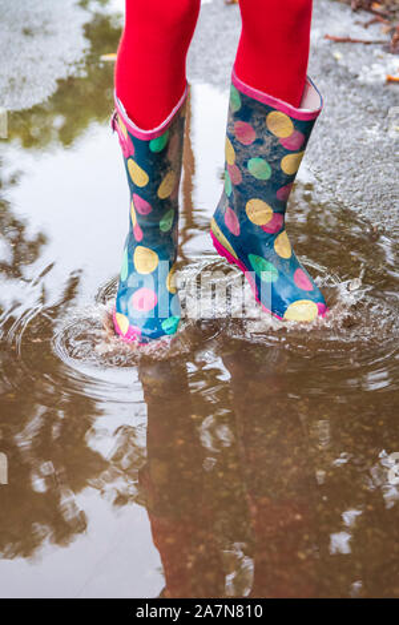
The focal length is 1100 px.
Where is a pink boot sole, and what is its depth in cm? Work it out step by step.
Location: (248, 275)
Edge pixels: (210, 236), (323, 317)
Size in the image = √((323 − 210)² + (317 − 236)²) = 139 px
True size ≈ 18.2 cm
Distance from the camera = focal length × true size ÷ size in the image = 1100 × 18.2 ÷ 139 = 144.0 cm
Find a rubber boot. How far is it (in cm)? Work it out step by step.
Location: (149, 228)
Edge pixels: (146, 342), (184, 95)
Size in the image = √((184 − 146)² + (342 − 95)²) = 250 px
True size ≈ 29.8 cm
Distance from the camera = focal length × true size ÷ size in the image = 1100 × 29.8 ÷ 250 = 131.1 cm
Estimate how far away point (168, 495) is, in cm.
111.4
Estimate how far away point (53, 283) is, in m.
1.410
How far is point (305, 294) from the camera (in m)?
1.337
